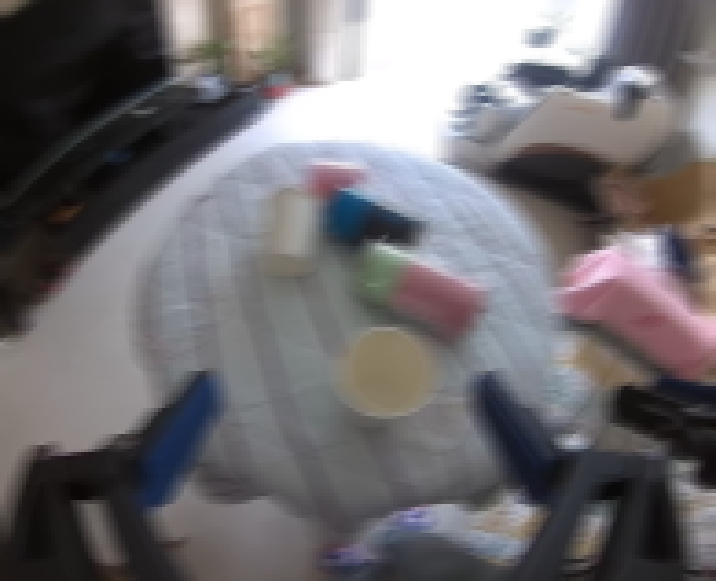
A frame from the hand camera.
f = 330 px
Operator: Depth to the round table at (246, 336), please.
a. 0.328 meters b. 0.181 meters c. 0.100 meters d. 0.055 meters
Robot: a.
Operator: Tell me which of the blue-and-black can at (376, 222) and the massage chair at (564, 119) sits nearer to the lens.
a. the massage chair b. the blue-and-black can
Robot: b.
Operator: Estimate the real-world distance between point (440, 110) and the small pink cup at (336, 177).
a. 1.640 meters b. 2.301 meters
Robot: b.
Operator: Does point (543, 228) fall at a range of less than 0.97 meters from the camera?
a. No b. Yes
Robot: a.
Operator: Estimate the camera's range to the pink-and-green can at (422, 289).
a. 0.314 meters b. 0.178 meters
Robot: a.
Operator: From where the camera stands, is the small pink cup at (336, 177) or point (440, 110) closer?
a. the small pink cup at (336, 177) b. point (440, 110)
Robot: a.
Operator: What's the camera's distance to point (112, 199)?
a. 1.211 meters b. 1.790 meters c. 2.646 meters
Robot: a.
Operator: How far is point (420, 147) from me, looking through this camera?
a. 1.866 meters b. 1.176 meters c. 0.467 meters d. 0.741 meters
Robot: a.
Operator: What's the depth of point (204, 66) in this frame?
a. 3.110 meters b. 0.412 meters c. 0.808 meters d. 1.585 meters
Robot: d.
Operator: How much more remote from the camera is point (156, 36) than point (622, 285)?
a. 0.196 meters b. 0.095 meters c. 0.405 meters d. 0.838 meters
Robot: c.
